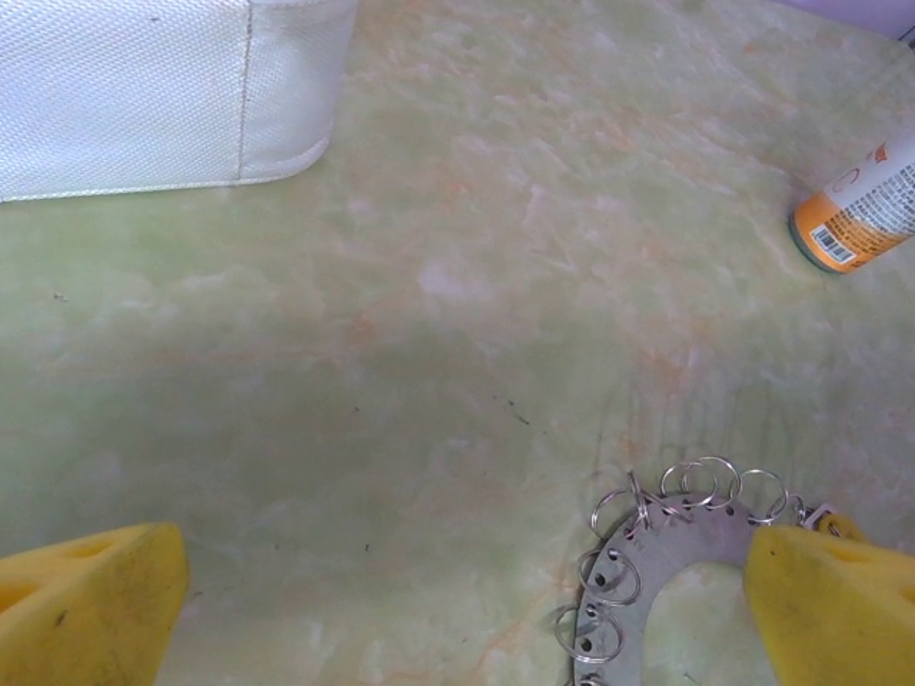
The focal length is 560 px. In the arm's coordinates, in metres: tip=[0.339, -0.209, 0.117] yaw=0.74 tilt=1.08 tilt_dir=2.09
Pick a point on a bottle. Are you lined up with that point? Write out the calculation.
Bottle: at (859, 217)
Going straight down, the gripper lands at: (344, 584)
Error right in the picture ~ 0.266 m
Error up in the picture ~ 0.207 m
Picture right, in the arm's axes = (cos(yaw), sin(yaw)) = (cos(0.74), sin(0.74)) = (0.738, 0.674)
Picture up, in the arm's axes = (-sin(yaw), cos(yaw)) = (-0.674, 0.738)
Move = error right * picture right + error up * picture up = 0.266 * (0.738, 0.674) + 0.207 * (-0.674, 0.738) = (0.057, 0.332) m
Target = tip + move = (0.339, -0.209) + (0.057, 0.332) = (0.396, 0.123) m
Length of the move = sqrt(0.057**2 + 0.332**2) = 0.337 m
Lined up (within 0.02 m)? 0.337 >= 0.02, so no
